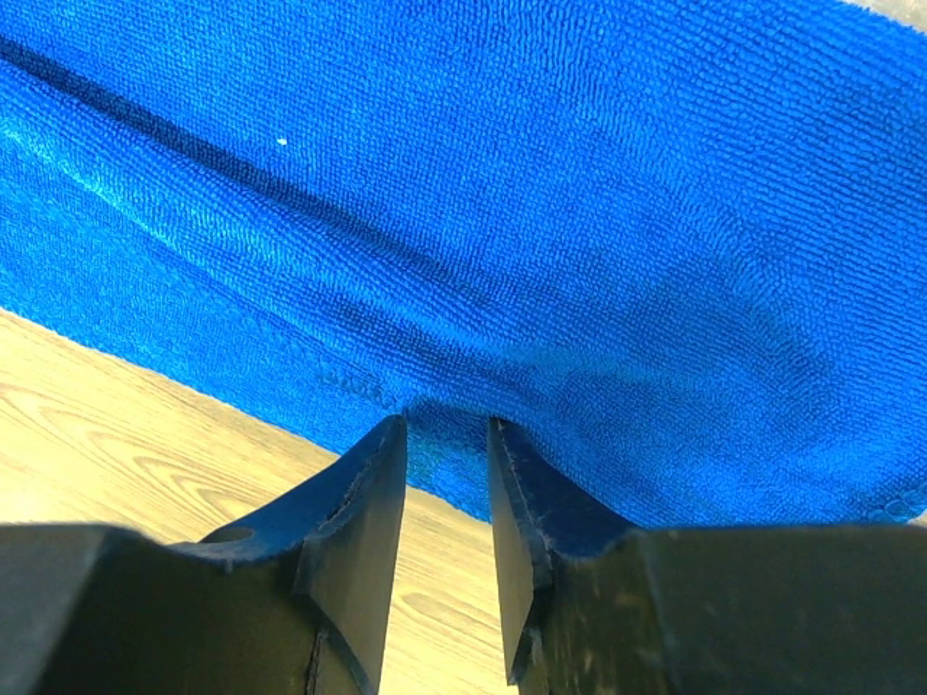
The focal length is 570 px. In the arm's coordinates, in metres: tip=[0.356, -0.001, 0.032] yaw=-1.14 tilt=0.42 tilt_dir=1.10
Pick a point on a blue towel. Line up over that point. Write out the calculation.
Blue towel: pixel (580, 217)
Going straight down, the gripper lands at: (448, 421)
Error right in the image ≈ 0.029 m
Error up in the image ≈ 0.057 m
Image right, in the arm's axes = (cos(yaw), sin(yaw)) = (cos(-1.14), sin(-1.14)) = (0.418, -0.909)
Image up, in the arm's axes = (-sin(yaw), cos(yaw)) = (0.909, 0.418)
Move = error right · image right + error up · image up = 0.029 · (0.418, -0.909) + 0.057 · (0.909, 0.418) = (0.064, -0.003) m
New position = tip + move = (0.356, -0.001) + (0.064, -0.003) = (0.420, -0.004) m
Length of the move = √(0.064² + (-0.003)²) = 0.064 m
Lined up before the move (within 0.02 m)? 0.064 ≥ 0.02, so no
